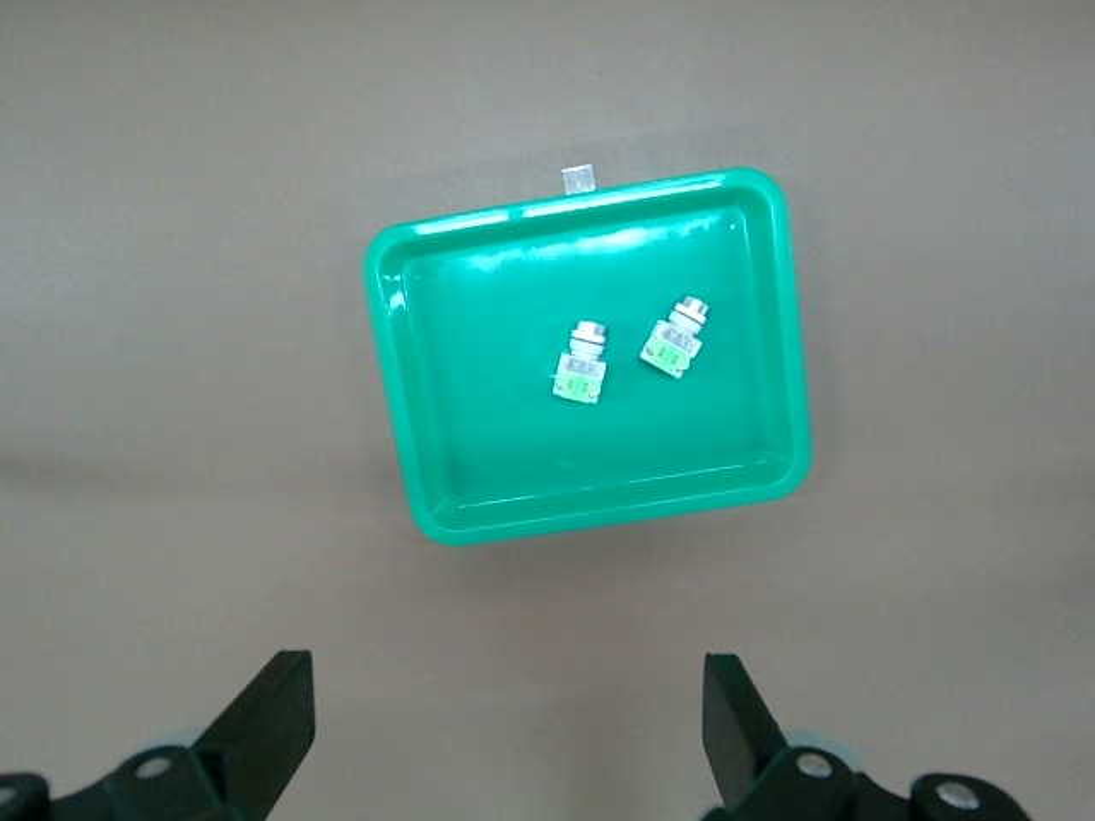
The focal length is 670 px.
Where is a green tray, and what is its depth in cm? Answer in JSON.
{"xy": [481, 295], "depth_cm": 54.6}
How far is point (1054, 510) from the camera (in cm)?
56.8
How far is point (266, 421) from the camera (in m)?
0.57
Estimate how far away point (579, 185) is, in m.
0.53
